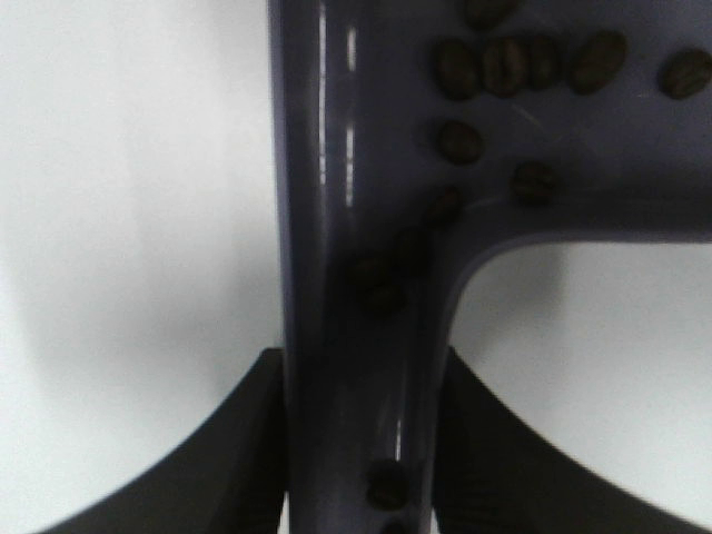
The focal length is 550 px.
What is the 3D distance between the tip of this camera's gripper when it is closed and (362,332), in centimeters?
1.3

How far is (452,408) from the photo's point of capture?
0.304 feet

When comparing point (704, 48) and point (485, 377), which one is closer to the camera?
point (704, 48)

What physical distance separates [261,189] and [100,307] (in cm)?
4.5

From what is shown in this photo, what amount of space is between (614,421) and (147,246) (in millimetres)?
114

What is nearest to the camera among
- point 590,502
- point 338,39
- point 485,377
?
point 590,502

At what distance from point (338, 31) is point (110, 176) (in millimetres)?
54

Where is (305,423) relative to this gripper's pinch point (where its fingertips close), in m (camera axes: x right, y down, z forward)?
(-0.011, 0.009, 0.003)

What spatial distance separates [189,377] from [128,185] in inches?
1.82

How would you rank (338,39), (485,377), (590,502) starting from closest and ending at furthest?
(590,502) → (338,39) → (485,377)

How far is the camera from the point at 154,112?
108mm

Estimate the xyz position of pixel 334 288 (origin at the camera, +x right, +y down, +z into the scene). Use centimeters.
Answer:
(-0.4, 1.0, 11.4)

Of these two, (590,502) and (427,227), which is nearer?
(590,502)

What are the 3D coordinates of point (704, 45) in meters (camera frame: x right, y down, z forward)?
(0.064, -0.036, 0.101)

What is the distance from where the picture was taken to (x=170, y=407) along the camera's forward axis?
0.131 m

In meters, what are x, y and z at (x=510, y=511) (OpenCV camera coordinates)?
(0.018, 0.031, 0.064)

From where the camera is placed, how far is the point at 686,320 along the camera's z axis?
12.2 cm

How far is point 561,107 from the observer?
103 mm

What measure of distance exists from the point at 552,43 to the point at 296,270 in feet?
0.212

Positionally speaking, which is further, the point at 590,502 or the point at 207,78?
the point at 207,78

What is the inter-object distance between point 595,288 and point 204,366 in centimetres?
8.9

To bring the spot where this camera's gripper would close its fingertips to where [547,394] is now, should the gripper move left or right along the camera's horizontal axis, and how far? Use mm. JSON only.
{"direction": "right", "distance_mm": 45}

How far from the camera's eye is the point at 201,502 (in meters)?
0.066

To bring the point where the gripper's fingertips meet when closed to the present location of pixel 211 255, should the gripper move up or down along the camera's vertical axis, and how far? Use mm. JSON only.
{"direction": "up", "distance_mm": 29}

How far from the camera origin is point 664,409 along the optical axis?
13.0cm

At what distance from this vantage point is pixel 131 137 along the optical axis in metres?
0.109

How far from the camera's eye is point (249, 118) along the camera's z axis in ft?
0.355
